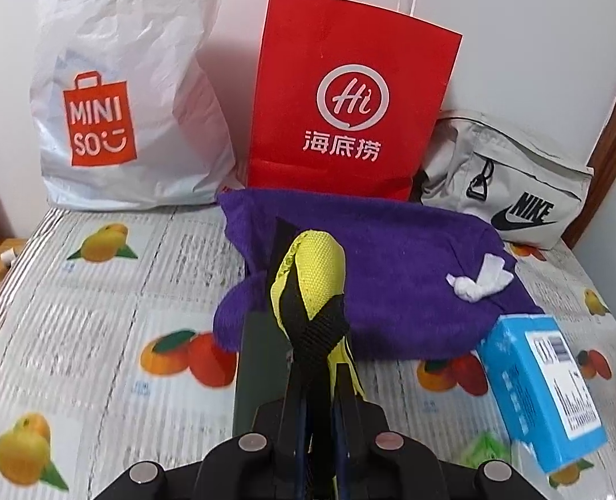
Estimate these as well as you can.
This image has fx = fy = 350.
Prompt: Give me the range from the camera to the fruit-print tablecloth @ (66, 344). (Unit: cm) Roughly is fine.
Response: 25 cm.

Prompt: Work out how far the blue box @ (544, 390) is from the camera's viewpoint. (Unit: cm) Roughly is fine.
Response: 24 cm.

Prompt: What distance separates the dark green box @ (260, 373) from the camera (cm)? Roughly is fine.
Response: 21 cm.

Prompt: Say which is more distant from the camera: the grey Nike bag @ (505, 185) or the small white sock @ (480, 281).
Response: The grey Nike bag.

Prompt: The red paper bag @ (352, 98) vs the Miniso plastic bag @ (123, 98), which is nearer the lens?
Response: The Miniso plastic bag.

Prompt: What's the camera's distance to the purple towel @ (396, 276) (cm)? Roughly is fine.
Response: 39 cm.

